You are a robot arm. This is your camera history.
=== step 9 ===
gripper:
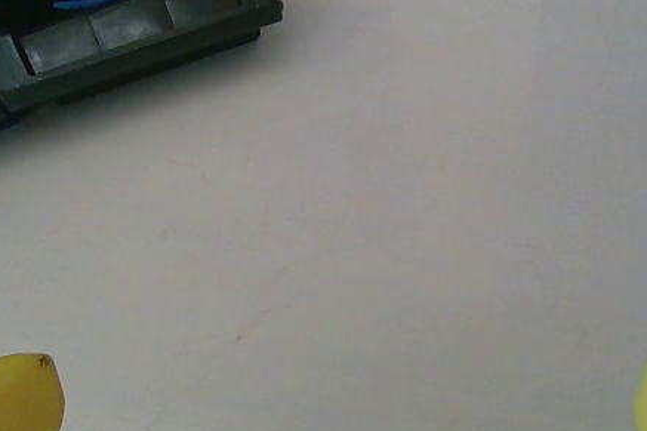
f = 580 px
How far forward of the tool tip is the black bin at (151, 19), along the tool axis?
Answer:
approx. 17.2 cm
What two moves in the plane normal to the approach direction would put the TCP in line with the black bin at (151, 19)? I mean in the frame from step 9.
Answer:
left: 8.0 cm, up: 2.3 cm
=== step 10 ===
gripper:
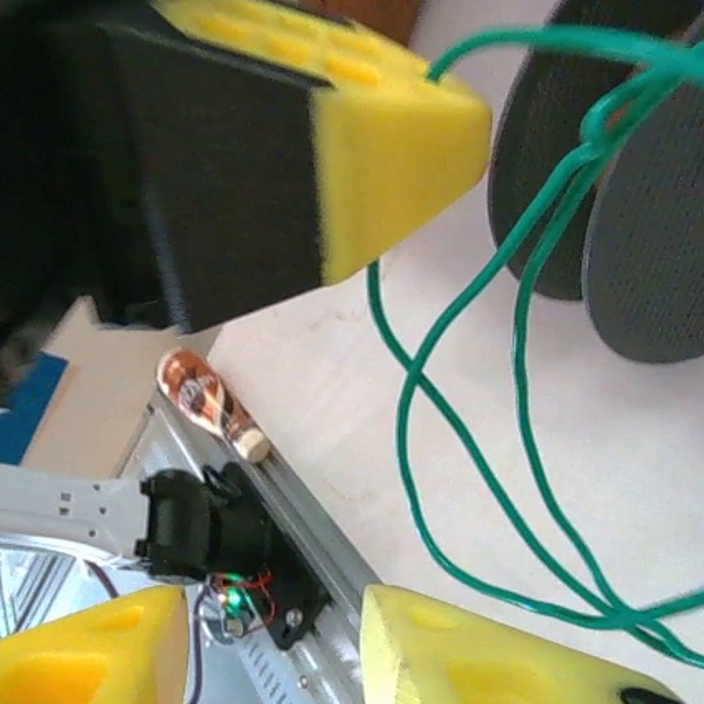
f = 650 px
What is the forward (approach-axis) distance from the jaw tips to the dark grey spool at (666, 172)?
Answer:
approx. 18.6 cm
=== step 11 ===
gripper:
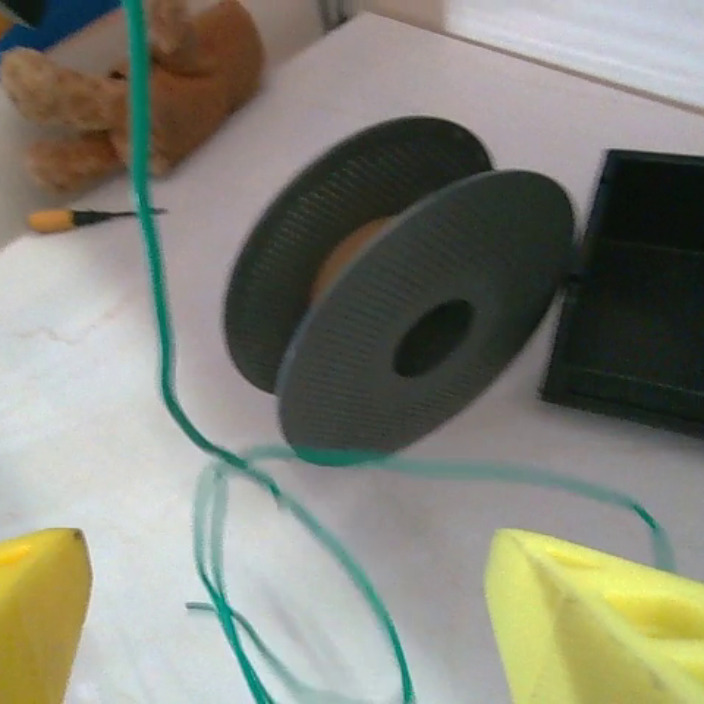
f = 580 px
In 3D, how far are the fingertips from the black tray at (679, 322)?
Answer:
approx. 40.7 cm
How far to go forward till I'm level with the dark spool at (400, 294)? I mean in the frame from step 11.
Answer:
approx. 18.5 cm
